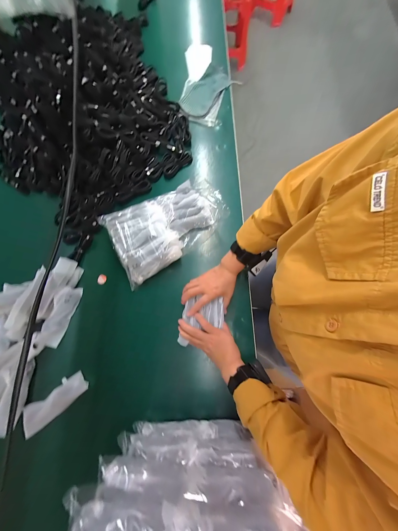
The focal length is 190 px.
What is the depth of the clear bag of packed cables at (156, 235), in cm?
52.5
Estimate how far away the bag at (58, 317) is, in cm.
49.1
